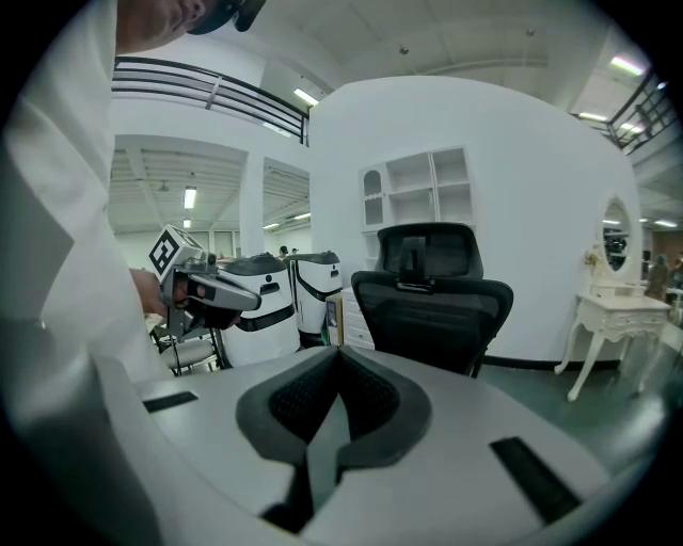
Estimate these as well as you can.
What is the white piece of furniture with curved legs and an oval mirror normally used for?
It is normally used for sitting at while grooming or putting on makeup.
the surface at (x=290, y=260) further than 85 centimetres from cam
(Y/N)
Y
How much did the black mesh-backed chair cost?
Can't tell from the photo
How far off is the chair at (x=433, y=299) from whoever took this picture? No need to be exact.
Roughly 41 centimetres
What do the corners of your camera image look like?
Dark, from the fisheye lens
